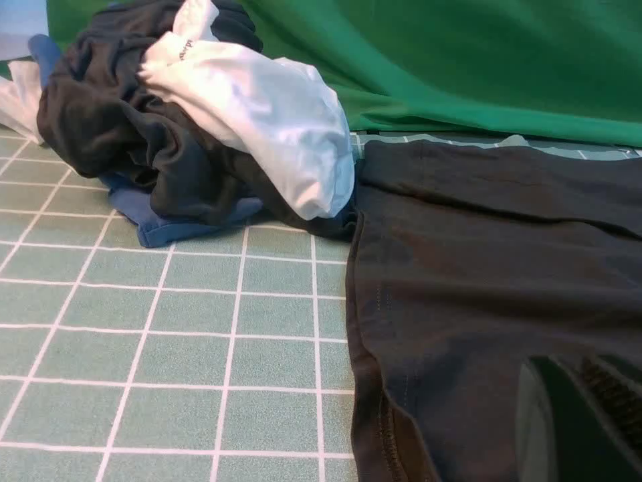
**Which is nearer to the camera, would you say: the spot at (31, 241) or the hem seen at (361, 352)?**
the hem seen at (361, 352)

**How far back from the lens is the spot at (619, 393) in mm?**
approx. 97 millimetres

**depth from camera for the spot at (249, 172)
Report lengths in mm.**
approx. 389 millimetres

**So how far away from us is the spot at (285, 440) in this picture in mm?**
approx. 288 millimetres

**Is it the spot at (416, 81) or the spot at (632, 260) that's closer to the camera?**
the spot at (632, 260)

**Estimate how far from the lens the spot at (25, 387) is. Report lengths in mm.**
approx. 298 millimetres

